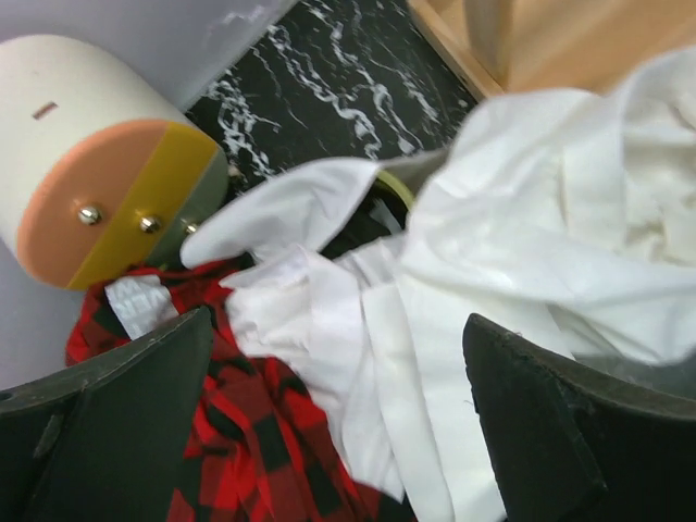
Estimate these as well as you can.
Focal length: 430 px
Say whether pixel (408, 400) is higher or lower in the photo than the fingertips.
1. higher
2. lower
2

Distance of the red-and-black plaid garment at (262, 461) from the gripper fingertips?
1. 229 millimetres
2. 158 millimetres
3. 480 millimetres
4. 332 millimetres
1

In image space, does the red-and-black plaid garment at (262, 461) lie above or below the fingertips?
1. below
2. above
1

